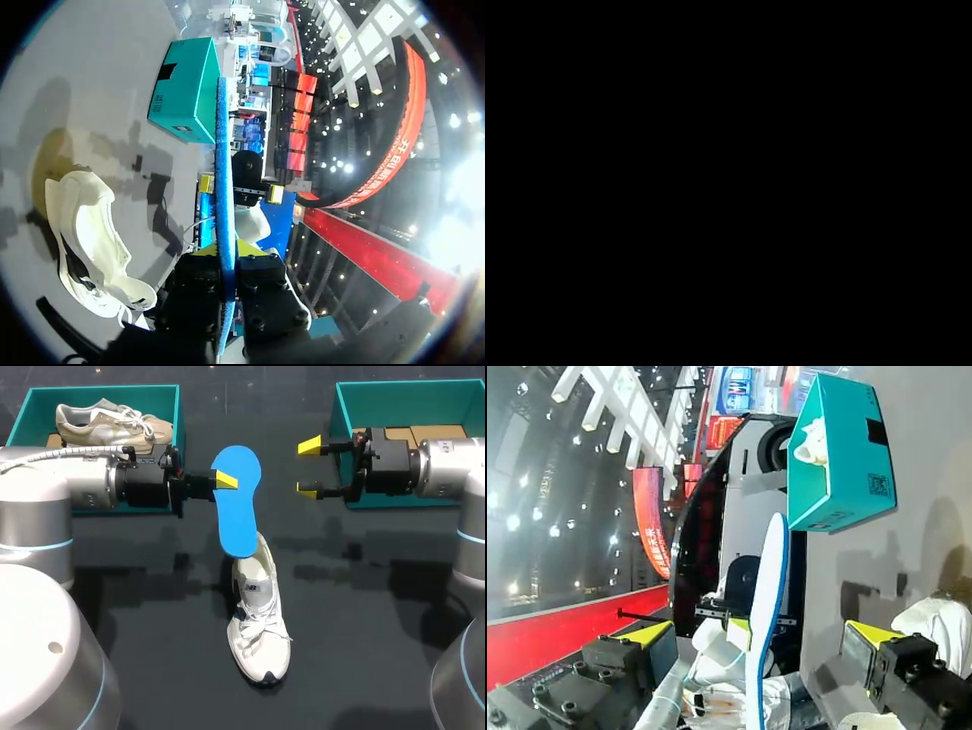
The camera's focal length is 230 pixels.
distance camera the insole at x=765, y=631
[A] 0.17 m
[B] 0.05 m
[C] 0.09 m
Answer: A
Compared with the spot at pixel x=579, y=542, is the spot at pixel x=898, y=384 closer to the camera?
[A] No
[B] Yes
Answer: B
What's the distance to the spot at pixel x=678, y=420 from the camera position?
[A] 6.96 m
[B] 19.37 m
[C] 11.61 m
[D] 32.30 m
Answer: A
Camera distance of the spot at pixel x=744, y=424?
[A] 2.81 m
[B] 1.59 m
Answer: A
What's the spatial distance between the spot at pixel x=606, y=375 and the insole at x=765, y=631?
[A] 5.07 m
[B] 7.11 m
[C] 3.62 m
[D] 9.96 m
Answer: B
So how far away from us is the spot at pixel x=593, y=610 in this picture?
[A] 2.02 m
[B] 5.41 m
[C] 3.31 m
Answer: B
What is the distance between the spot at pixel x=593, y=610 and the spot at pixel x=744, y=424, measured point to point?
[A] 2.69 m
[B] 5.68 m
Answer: B
